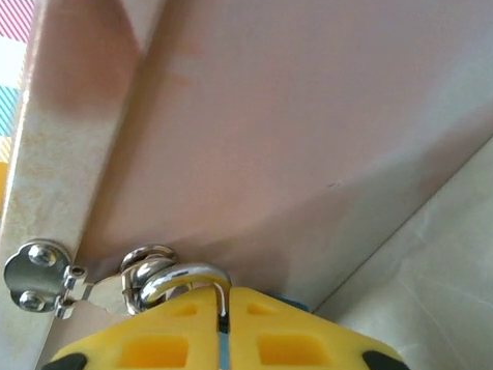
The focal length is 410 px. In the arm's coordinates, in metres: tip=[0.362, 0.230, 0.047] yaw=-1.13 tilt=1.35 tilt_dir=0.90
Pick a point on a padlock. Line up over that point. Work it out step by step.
Padlock: at (185, 275)
Spot straight below the gripper: (223, 308)
Offset right in the image ~ 0.001 m
Offset up in the image ~ 0.006 m
Image right, in the arm's axes = (cos(yaw), sin(yaw)) = (cos(-1.13), sin(-1.13)) = (0.427, -0.904)
Image up, in the arm's axes = (-sin(yaw), cos(yaw)) = (0.904, 0.427)
Move = offset right * image right + offset up * image up = 0.001 * (0.427, -0.904) + 0.006 * (0.904, 0.427) = (0.006, 0.002) m
New position = tip + move = (0.362, 0.230) + (0.006, 0.002) = (0.368, 0.232) m
Length of the move = sqrt(0.006**2 + 0.002**2) = 0.006 m
Lined up before moving (within 0.02 m)? 0.006 < 0.02, so yes
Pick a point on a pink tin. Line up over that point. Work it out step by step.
Pink tin: at (325, 82)
Spot straight below the gripper: (223, 308)
Offset right in the image ~ 0.047 m
Offset up in the image ~ 0.027 m
Image right, in the arm's axes = (cos(yaw), sin(yaw)) = (cos(-1.13), sin(-1.13)) = (0.427, -0.904)
Image up, in the arm's axes = (-sin(yaw), cos(yaw)) = (0.904, 0.427)
Move = offset right * image right + offset up * image up = 0.047 * (0.427, -0.904) + 0.027 * (0.904, 0.427) = (0.044, -0.031) m
New position = tip + move = (0.362, 0.230) + (0.044, -0.031) = (0.406, 0.199) m
Length of the move = sqrt(0.044**2 + (-0.031)**2) = 0.054 m
Lined up before moving (within 0.02 m)? 0.054 >= 0.02, so no
